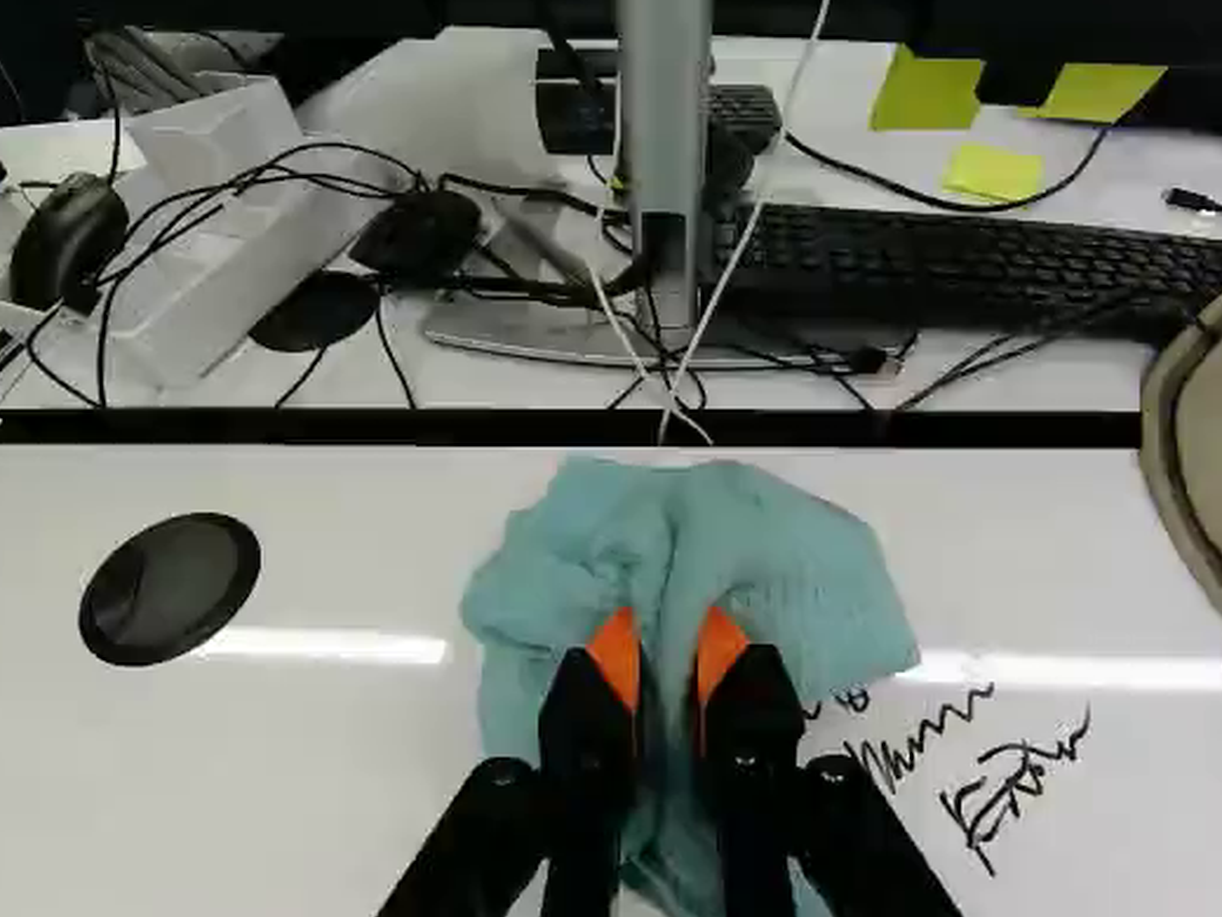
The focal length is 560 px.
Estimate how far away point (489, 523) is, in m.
0.316
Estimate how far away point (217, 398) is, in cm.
36.0
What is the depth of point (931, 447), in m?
0.344
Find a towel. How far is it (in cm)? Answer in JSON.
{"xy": [529, 617], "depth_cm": 17.8}
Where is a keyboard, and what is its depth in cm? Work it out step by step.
Location: (821, 266)
Edges: (738, 266), (1217, 295)
Span in the image = sqrt((1217 - 738)^2 + (295 - 266)^2) = 480 px
Actual span ≈ 32.5 cm
Distance = focal length * actual span / span in the image = 560 * 32.5 / 480 = 37.9 cm
